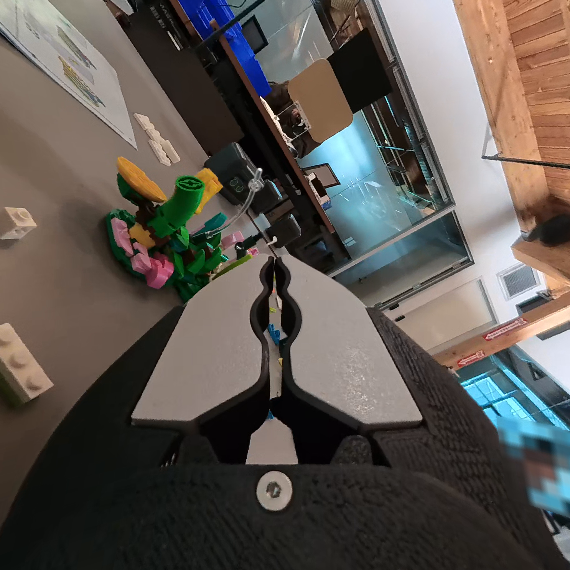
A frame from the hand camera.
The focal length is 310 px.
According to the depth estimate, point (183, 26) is 1.5 metres from the camera.
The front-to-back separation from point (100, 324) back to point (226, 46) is 1.3 metres.
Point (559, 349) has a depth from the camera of 4.4 metres.
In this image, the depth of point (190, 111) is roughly 0.6 metres.
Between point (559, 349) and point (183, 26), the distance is 5.6 metres.
